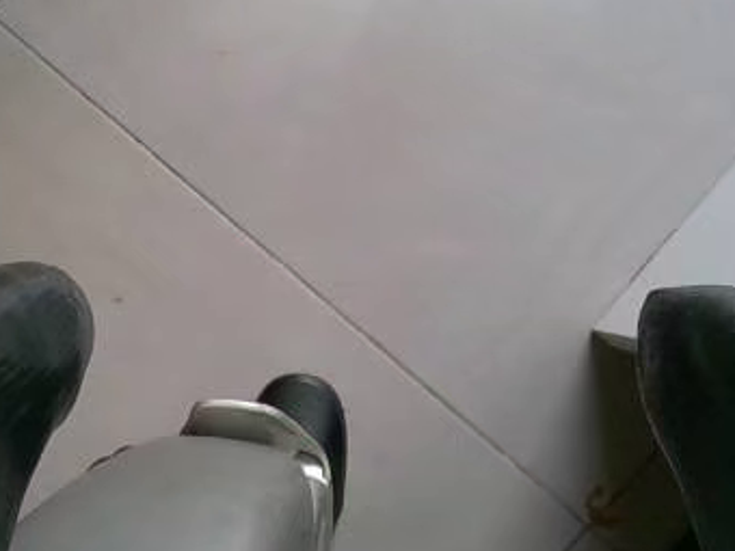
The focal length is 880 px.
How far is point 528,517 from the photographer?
67.0cm

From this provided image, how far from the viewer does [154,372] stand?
662mm

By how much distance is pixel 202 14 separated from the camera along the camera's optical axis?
0.662 meters

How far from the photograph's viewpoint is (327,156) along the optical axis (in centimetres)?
66.7

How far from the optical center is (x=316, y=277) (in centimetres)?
66.7

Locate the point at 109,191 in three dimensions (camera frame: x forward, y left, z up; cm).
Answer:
(66.0, 19.9, 6.5)

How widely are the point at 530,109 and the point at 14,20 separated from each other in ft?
1.324

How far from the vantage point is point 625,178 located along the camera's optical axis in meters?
0.674

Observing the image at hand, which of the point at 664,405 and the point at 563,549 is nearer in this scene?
the point at 664,405

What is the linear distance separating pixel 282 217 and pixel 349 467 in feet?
0.643

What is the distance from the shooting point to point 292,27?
665mm

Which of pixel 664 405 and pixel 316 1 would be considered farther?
pixel 316 1

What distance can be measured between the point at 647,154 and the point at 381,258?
210mm

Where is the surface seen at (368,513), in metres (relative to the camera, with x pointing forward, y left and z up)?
(0.669, 0.000, -0.179)

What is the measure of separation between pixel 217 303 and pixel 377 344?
12.5 cm

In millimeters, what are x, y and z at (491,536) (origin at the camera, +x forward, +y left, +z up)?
(670, -91, -194)

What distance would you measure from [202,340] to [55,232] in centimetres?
14.2

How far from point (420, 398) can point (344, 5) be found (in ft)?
0.994

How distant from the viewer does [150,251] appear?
2.169 ft

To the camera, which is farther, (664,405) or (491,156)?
(491,156)

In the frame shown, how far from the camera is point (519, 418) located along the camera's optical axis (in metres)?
0.670
